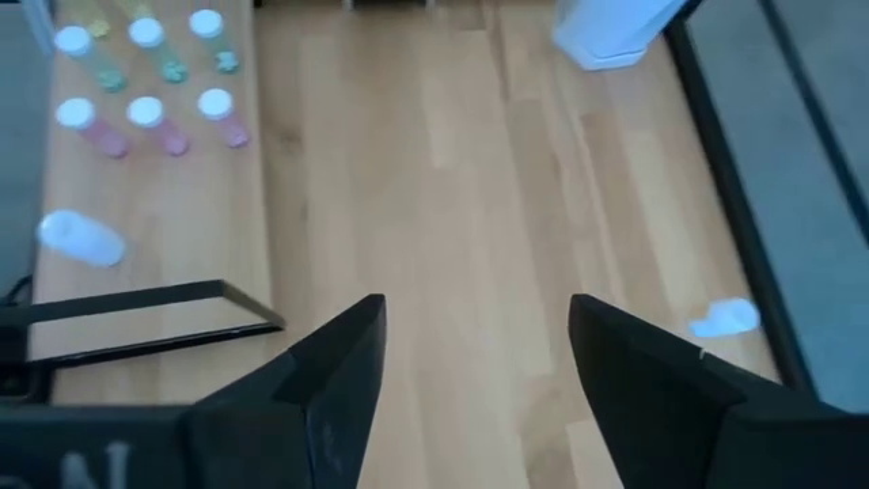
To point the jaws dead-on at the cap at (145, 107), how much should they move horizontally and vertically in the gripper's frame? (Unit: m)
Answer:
left 0.255, then up 0.033
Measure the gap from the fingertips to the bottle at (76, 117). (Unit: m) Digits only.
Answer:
0.417
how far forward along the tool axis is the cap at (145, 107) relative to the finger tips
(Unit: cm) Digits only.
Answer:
28.9
